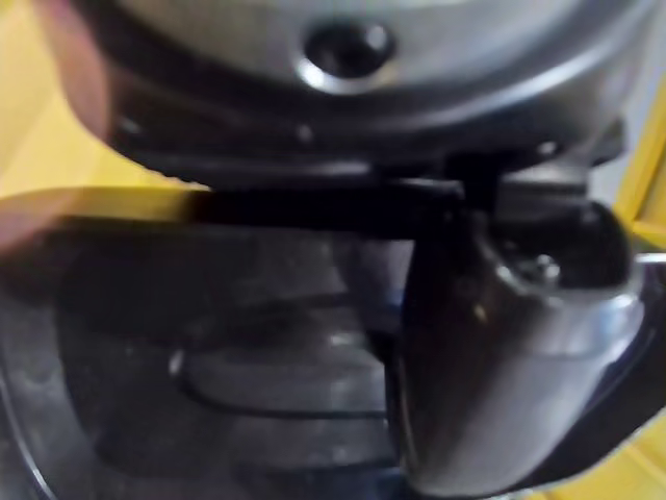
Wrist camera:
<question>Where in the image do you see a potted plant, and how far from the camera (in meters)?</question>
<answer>potted plant not found</answer>
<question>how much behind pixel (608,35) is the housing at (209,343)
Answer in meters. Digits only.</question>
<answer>0.065</answer>
